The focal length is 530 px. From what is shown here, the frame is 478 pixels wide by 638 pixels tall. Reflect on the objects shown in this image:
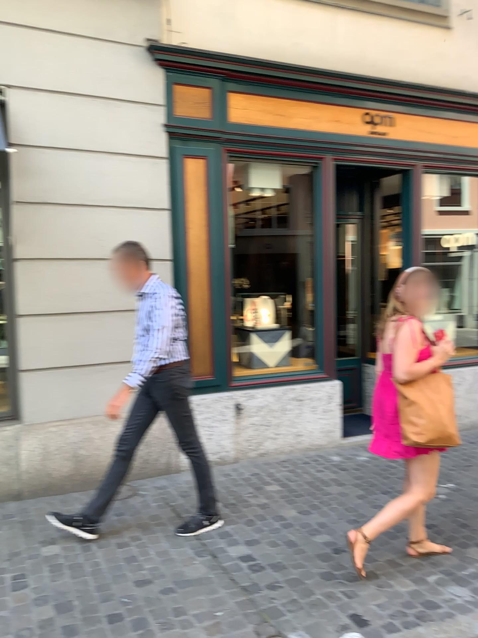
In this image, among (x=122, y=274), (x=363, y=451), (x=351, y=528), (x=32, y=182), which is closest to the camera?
(x=122, y=274)

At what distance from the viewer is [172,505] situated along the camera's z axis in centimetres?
374

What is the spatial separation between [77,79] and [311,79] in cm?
199

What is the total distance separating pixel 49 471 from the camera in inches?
156

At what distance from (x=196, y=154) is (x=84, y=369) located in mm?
1966

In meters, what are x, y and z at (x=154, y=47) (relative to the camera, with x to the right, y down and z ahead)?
(-0.67, -2.10, 4.16)

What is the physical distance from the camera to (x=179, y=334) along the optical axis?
10.4ft

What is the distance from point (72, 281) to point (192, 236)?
1.05m

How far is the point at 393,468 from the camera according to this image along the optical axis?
441 centimetres

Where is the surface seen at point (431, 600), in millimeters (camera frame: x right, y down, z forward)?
(962, 1429, 2688)

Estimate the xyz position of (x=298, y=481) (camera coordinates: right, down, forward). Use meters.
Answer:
(0.46, 1.29, 4.20)

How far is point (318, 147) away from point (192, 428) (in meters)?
2.95

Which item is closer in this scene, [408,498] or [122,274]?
[408,498]

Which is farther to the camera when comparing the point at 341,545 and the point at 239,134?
the point at 239,134

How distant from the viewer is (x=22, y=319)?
3.86 m

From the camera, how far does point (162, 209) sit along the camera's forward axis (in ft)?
14.0

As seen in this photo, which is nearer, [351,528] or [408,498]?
[408,498]

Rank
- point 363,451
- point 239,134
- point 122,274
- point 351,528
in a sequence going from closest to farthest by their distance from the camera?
point 122,274, point 351,528, point 239,134, point 363,451

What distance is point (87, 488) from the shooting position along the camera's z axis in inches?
160

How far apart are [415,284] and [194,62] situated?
2637mm

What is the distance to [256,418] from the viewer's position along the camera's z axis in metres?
4.77

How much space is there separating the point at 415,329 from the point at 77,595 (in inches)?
88.0

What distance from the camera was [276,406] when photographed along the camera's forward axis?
4.86 m
